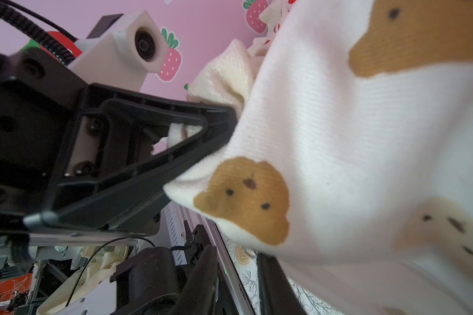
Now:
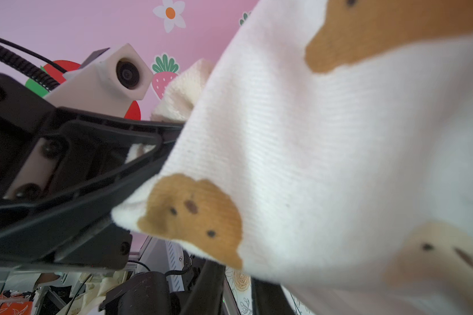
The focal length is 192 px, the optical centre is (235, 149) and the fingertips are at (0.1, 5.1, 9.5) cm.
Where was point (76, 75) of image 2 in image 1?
[95, 46]
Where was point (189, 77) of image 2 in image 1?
[231, 61]
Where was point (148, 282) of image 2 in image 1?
[157, 256]
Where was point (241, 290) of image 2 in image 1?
[243, 263]
